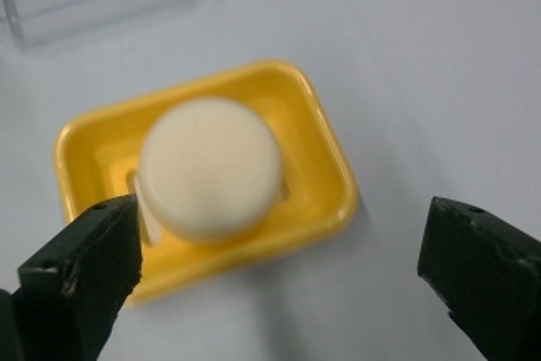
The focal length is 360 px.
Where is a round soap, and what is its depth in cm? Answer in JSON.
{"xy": [208, 175], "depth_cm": 15.2}
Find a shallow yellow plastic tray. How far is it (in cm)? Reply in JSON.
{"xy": [100, 138], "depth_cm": 18.1}
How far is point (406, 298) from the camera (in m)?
0.186
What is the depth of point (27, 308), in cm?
6.3
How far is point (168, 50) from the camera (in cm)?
22.6
